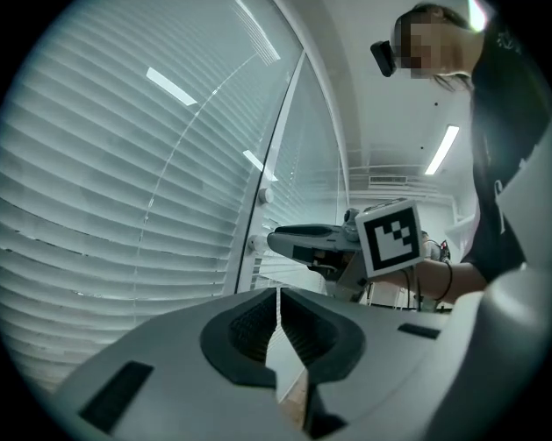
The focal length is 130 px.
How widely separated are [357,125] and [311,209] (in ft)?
8.808

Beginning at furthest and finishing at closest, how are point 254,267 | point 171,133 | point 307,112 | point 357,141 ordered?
point 357,141, point 307,112, point 254,267, point 171,133

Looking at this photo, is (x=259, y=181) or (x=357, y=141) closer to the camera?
(x=259, y=181)

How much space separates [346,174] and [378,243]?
276.9 centimetres

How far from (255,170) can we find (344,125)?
2.910 metres

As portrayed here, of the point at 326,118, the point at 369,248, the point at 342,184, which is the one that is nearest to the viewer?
the point at 369,248

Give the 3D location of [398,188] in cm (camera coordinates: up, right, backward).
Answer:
(77.7, 298.8, -248.0)

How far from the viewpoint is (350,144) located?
8.140ft

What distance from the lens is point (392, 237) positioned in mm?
99

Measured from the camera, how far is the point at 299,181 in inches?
18.74

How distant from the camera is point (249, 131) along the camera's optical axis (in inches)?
10.16

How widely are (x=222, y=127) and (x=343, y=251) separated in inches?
10.71

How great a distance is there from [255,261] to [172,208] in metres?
0.191

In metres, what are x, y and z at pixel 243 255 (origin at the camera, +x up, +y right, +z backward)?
(-0.069, -0.063, -0.250)

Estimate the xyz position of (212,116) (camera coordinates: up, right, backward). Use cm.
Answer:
(18.0, -10.9, -18.1)

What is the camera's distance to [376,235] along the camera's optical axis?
10.4 cm

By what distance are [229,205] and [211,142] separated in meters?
0.114

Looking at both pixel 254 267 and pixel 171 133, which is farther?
pixel 254 267

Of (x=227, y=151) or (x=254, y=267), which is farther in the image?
(x=254, y=267)

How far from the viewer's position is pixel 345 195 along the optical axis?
232.0cm

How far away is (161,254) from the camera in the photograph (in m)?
0.138

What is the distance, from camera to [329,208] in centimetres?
97.6

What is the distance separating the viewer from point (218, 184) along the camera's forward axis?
0.685ft
